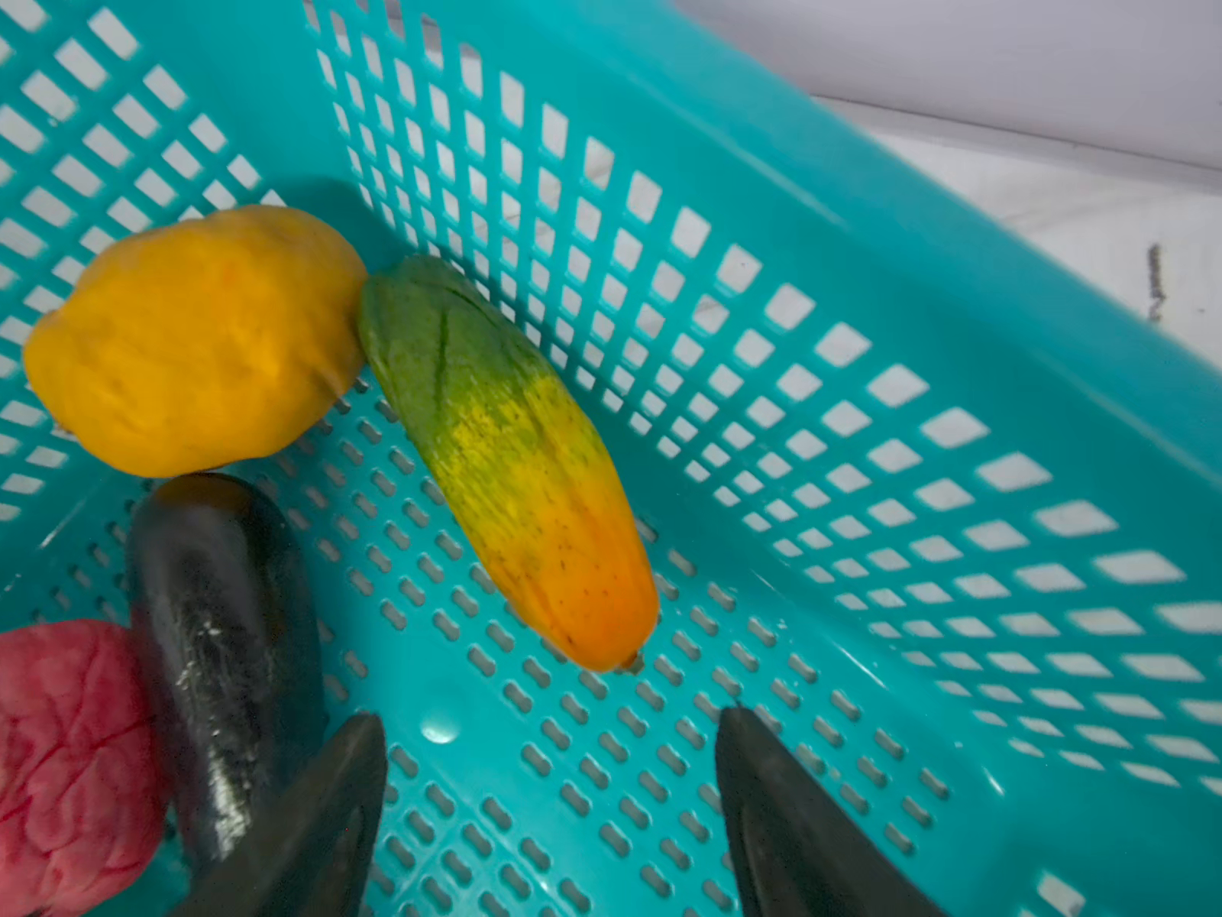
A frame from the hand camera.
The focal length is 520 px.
In image pixel coordinates, with x growing rightward, does the eggplant have a smaller x value than the cucumber?
yes
If the arm must stay on the far side of the eggplant from the cucumber, which side of the eggplant should it be on, right or left?
left
Suppose a half-photo thumbnail must exclude the mango. Which half, left or right, should it show?
right
Want the mango farther from the image centre? Push it from which side, right or left?
right
